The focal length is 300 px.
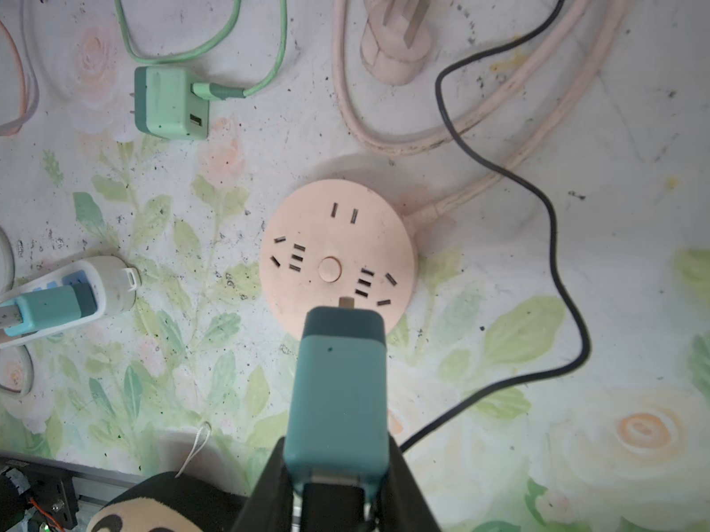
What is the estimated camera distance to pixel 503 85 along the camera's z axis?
0.167 meters

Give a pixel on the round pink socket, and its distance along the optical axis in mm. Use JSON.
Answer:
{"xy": [335, 257], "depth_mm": 180}

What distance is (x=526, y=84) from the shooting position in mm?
172

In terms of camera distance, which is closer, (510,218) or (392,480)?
(392,480)

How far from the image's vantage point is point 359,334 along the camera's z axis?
0.293 ft

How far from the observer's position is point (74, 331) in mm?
295

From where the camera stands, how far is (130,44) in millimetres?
237

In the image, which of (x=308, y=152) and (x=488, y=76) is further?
(x=308, y=152)

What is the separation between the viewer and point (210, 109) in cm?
22.4

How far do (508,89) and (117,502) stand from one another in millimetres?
387

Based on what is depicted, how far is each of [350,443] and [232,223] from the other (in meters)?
0.199

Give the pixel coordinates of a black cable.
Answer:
(554,231)

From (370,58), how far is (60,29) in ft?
0.967

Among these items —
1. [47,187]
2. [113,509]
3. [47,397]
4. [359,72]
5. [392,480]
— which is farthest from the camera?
[47,397]

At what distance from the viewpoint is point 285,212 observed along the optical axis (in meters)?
0.185

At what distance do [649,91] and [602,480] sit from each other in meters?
0.200

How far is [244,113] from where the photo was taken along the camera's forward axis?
21.7cm

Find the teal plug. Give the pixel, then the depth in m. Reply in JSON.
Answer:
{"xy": [340, 391], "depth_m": 0.077}

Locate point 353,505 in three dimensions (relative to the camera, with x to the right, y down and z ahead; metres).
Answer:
(-0.001, 0.049, 0.063)

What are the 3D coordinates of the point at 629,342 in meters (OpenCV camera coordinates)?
(0.149, 0.040, 0.172)
